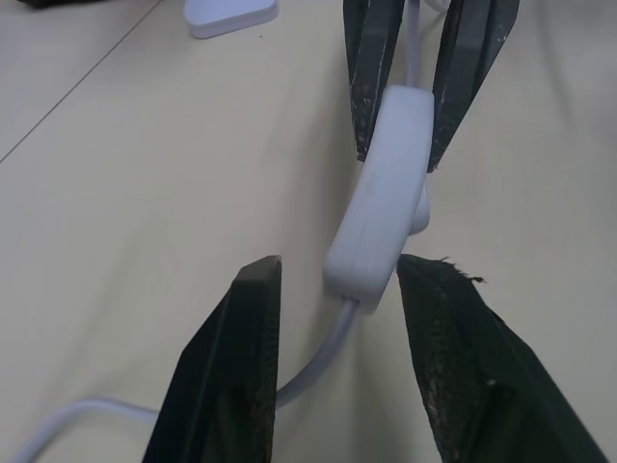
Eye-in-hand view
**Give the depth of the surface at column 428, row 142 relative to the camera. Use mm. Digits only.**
86

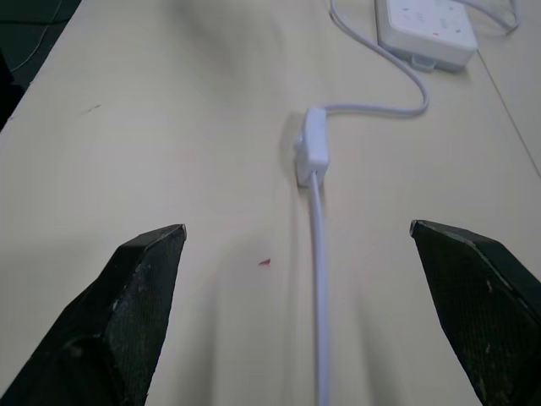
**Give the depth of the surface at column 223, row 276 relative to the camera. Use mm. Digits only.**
181

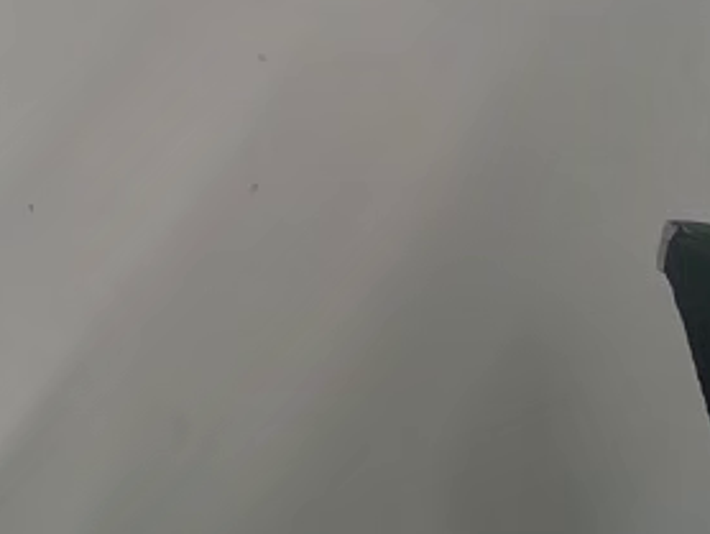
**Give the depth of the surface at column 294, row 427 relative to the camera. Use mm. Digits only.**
179

